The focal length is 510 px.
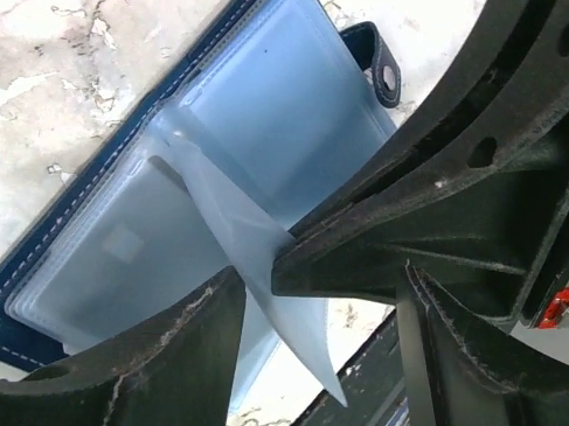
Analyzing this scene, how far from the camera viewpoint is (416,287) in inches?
4.70

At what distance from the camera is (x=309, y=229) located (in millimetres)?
164

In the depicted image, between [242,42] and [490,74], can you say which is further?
[242,42]

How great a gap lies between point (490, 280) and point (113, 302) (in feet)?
0.388

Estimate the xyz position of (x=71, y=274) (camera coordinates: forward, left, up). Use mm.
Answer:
(151, 59, -17)

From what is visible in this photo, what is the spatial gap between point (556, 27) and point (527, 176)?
0.040 meters

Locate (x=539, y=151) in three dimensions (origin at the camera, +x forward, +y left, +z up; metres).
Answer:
(0.120, -0.064, 0.016)

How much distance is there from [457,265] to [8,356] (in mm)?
132

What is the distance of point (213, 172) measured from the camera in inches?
6.54

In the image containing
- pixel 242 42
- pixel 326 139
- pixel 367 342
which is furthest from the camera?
pixel 367 342

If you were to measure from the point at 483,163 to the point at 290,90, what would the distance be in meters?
0.082

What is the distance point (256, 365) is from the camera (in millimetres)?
213

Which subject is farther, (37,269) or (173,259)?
(173,259)

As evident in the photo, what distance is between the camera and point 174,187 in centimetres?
16.4

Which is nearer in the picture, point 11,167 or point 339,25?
point 11,167

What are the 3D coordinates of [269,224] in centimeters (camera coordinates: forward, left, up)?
(16.9, 0.4, -0.4)

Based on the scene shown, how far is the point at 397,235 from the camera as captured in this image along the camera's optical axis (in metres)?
0.150

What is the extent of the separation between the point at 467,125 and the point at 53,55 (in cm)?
11.6

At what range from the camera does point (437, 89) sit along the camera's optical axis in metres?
0.151

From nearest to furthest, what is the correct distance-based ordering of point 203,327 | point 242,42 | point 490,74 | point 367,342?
1. point 203,327
2. point 490,74
3. point 242,42
4. point 367,342

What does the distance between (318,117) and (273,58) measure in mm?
30

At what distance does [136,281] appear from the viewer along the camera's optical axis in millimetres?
163

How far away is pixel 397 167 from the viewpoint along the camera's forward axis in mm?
152
